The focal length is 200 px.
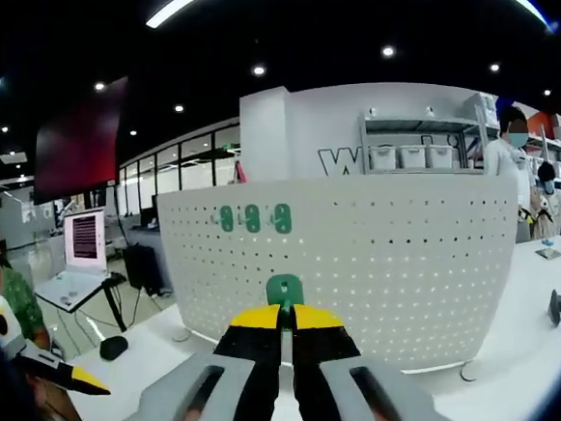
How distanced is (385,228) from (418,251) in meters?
0.061

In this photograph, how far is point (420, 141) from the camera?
2.083 meters

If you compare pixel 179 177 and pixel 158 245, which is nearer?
pixel 158 245

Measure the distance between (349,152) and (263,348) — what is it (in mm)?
2706

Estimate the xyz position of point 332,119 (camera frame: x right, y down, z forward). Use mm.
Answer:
(698, -1238, 2508)

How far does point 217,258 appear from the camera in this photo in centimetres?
36.2

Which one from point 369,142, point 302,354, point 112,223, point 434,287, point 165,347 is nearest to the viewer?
point 302,354

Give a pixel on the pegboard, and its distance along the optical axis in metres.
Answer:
[361,252], 0.262 metres

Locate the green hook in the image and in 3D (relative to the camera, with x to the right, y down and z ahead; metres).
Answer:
[284,289], at (0.002, 0.053, 0.132)

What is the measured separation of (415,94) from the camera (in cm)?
200.5

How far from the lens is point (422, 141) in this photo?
2071mm

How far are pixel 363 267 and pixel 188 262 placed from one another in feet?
1.124

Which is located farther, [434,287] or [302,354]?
[434,287]

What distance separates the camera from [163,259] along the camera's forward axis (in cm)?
208.1

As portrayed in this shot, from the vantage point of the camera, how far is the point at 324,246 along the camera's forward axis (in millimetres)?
282

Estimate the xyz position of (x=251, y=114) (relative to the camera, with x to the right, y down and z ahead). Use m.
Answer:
(-0.417, -1.360, 2.651)

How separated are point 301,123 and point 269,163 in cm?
75.5

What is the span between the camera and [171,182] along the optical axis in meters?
4.461

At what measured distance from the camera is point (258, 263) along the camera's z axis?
0.328 metres
